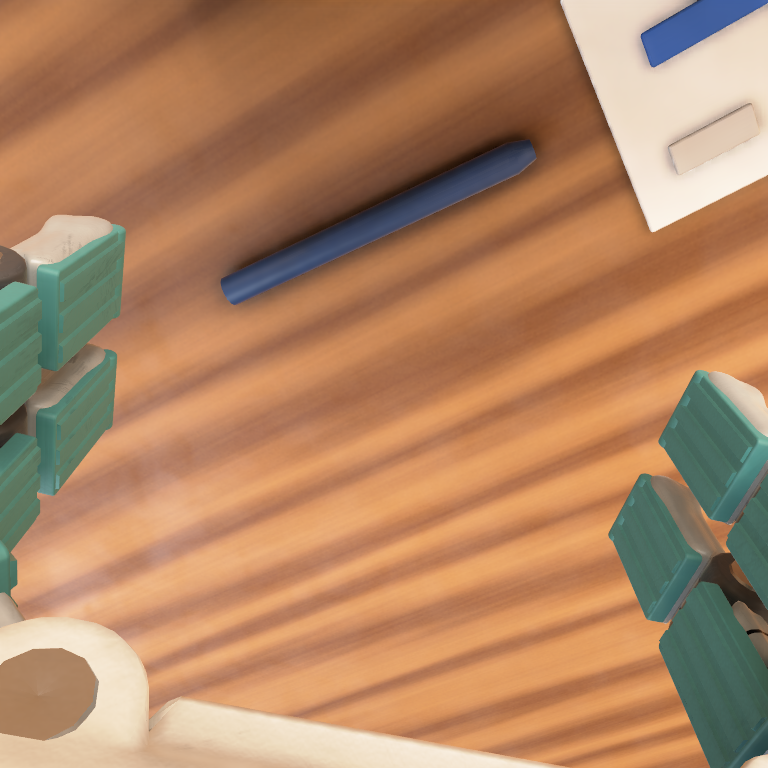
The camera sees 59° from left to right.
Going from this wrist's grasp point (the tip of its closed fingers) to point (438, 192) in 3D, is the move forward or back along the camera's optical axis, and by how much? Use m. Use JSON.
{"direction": "forward", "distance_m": 0.175}

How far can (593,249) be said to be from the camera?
13.84 inches

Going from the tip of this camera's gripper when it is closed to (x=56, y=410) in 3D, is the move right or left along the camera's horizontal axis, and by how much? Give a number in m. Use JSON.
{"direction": "left", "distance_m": 0.062}

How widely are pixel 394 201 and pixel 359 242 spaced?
0.027 meters

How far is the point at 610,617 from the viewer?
0.482m

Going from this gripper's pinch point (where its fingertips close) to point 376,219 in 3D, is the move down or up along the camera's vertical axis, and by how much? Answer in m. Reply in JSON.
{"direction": "up", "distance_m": 0.084}

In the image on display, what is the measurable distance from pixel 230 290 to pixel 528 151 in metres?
0.163

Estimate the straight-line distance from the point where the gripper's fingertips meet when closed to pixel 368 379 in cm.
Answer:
24.4

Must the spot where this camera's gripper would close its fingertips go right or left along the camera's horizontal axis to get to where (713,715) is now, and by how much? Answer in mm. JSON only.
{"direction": "right", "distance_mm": 54}

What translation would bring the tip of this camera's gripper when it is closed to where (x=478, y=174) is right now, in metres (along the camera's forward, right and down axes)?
(0.170, 0.043, -0.102)

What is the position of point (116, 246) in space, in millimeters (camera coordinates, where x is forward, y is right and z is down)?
(128, -51, -26)

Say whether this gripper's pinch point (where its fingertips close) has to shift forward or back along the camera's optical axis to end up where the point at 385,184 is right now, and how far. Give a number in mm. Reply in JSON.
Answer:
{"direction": "forward", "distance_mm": 189}

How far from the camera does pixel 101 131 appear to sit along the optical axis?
32.9 centimetres

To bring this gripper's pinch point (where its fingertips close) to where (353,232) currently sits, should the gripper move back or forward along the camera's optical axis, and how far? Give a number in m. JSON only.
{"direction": "forward", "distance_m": 0.185}

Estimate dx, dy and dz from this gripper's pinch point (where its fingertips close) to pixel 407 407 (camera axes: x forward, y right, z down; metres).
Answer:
(0.252, 0.012, 0.011)

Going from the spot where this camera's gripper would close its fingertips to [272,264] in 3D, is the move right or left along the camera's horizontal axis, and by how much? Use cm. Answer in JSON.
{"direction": "left", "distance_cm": 5.9}

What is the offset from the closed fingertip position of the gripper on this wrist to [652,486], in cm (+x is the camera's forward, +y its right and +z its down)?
(0.3, 5.8, 2.0)

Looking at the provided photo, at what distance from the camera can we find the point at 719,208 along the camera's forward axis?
340 millimetres

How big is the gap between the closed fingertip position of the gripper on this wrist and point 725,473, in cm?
6.7
